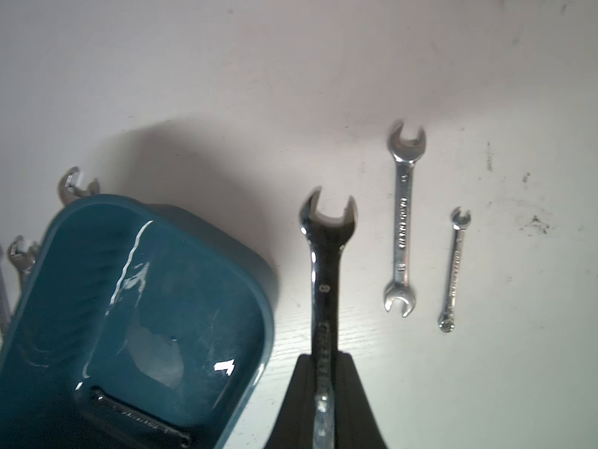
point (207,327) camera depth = 24.2cm.
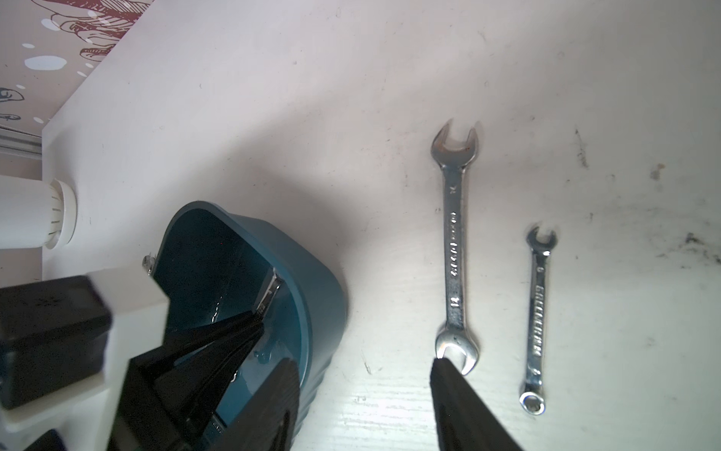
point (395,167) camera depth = 19.3cm.
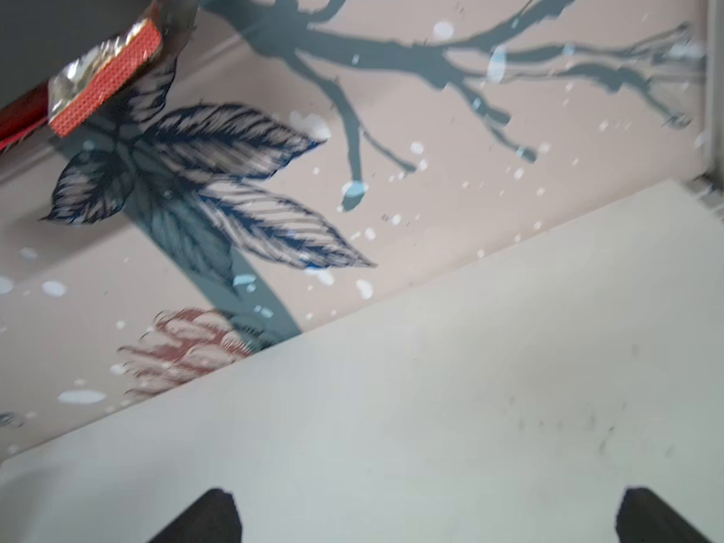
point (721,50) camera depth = 35.1cm.
